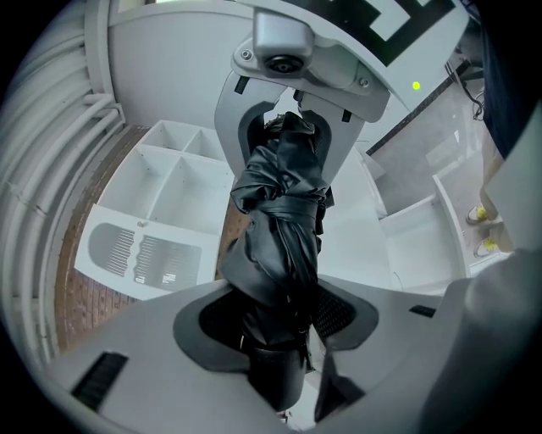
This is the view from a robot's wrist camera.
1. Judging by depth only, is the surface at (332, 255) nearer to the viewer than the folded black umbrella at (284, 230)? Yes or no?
no
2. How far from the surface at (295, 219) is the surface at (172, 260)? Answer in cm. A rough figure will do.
51 centimetres
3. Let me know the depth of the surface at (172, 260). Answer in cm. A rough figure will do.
38 centimetres
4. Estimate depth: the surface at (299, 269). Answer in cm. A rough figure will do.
9 centimetres
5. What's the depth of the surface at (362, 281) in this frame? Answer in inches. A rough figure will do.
16 inches
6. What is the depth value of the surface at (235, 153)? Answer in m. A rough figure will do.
0.10 metres
